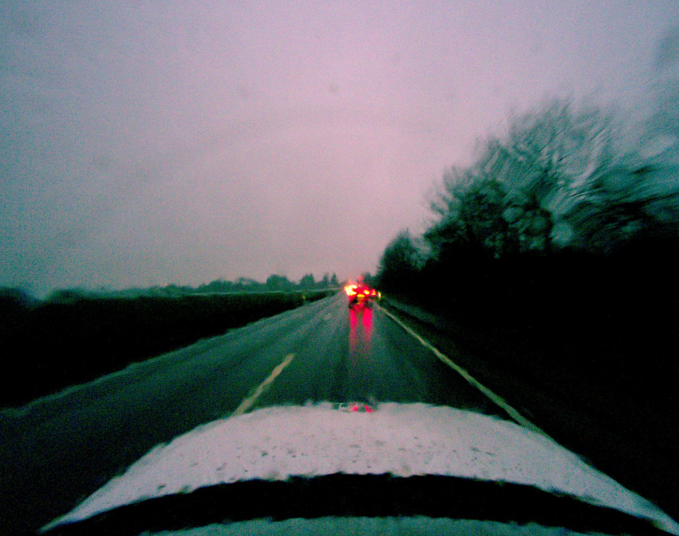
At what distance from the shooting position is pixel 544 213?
17720 millimetres

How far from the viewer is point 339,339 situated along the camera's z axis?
30.0 feet

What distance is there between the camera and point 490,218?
1632 cm

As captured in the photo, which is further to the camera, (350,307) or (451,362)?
(350,307)

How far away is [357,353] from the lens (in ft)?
23.1

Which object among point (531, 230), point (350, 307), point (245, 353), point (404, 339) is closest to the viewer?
point (245, 353)

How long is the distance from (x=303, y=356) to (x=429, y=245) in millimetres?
14348

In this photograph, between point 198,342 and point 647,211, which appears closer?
point 198,342

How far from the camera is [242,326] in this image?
535 inches

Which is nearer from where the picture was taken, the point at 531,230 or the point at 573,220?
the point at 573,220

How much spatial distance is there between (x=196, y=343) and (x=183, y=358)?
2.19 m

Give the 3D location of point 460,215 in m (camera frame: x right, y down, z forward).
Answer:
(7.43, -3.17, 18.89)

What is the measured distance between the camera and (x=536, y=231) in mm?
14923

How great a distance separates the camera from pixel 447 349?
25.1 feet

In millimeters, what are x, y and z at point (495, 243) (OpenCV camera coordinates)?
(8514, -1317, 16595)

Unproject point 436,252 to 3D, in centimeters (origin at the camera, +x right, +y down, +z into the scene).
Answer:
(615, -95, 1942)

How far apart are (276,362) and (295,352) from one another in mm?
875

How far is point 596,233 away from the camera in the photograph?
12.0 metres

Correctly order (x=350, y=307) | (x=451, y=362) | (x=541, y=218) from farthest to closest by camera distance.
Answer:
(x=350, y=307), (x=541, y=218), (x=451, y=362)

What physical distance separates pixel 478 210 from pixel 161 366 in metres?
15.8

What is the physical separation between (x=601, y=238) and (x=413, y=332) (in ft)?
31.0

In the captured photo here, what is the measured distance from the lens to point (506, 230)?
18063mm

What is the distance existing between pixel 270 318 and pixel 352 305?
855 cm
